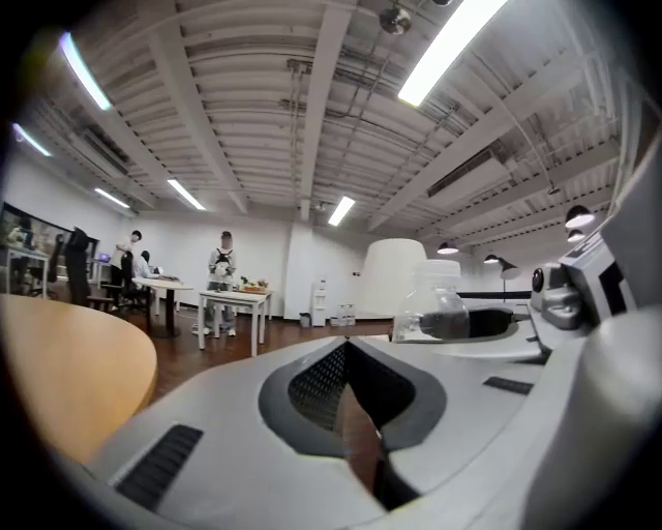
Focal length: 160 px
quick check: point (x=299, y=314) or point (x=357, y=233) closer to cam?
point (x=299, y=314)
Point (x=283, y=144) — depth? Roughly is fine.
1.9 m
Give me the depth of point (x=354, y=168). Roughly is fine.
2.4 m
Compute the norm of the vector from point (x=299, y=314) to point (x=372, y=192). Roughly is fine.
3.1 m
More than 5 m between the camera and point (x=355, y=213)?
no
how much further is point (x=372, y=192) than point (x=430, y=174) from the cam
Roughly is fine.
1.0 m
